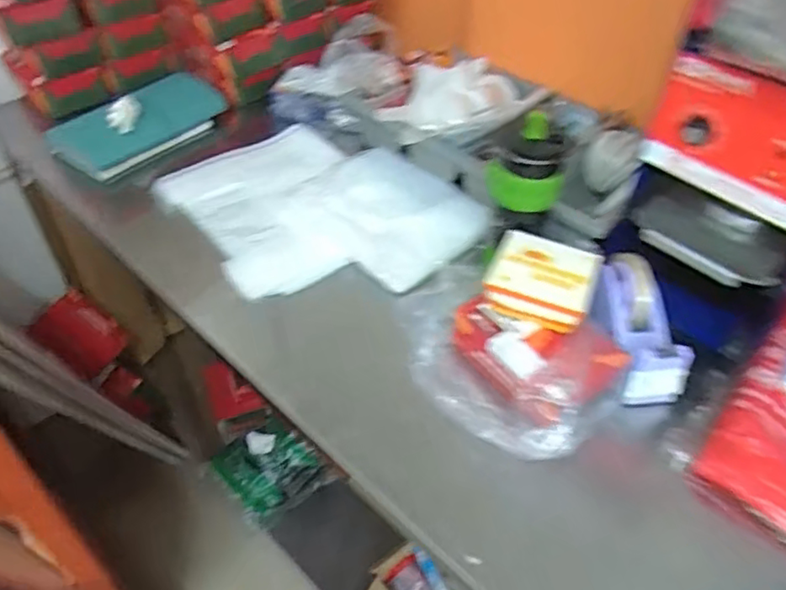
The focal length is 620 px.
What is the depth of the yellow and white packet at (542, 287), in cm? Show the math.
Endpoints: (488, 264), (593, 296)
Real size ≈ 12.8 cm
Size in pixels = √((593 − 488)² + (296 − 264)²) = 110 px
Distance = focal length × real size / size in pixels = 620 × 12.8 / 110 = 72.1 cm
